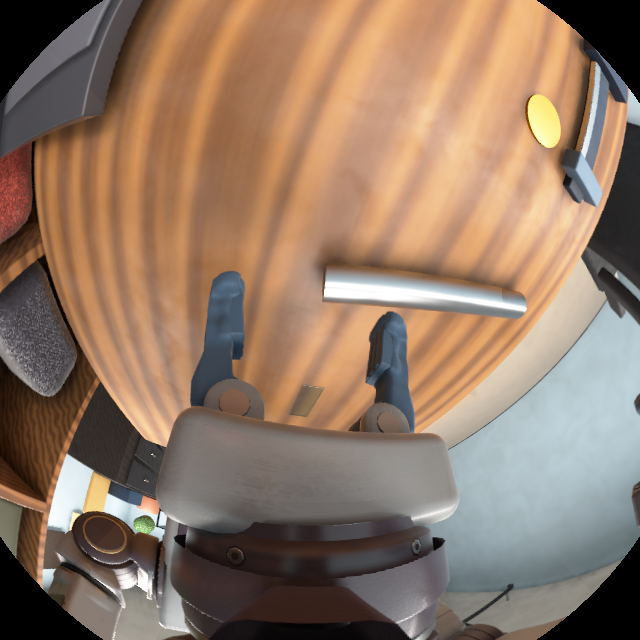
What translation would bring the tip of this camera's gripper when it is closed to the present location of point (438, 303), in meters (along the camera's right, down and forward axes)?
(0.085, -0.005, 0.022)

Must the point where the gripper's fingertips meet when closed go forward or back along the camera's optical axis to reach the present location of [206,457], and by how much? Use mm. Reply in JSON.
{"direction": "back", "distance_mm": 88}

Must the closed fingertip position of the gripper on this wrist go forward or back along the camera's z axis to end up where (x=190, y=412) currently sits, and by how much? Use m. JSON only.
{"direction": "back", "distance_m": 0.082}

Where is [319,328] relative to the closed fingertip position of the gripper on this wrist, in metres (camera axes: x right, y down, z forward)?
(0.004, 0.014, 0.070)

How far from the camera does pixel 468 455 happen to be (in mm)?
2581

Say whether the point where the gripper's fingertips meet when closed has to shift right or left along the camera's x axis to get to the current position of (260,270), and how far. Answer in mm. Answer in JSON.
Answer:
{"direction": "left", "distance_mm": 38}

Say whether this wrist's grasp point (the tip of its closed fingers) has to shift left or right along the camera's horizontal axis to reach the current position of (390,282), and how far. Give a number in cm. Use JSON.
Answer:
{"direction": "right", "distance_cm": 4.8}

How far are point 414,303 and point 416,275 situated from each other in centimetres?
1.9

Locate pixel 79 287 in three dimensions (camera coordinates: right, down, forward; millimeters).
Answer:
(-261, -35, 154)

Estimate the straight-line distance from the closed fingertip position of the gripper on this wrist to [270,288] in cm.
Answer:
5.7

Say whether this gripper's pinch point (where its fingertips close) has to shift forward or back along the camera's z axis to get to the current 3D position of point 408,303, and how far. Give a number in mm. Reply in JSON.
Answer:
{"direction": "forward", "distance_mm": 23}

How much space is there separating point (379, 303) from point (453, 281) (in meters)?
0.060

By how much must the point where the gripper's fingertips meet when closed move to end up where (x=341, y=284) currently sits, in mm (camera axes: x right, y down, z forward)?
(17, -15, 15)

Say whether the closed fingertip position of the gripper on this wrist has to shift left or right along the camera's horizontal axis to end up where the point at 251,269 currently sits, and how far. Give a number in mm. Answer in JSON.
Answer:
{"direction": "left", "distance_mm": 44}

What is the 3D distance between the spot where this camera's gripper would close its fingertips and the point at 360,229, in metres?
0.061

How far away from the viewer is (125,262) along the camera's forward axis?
0.144 meters

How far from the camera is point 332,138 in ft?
0.337

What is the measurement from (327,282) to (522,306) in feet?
0.566

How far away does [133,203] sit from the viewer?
0.115m

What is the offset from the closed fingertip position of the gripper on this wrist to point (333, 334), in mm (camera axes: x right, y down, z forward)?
(16, 19, 75)
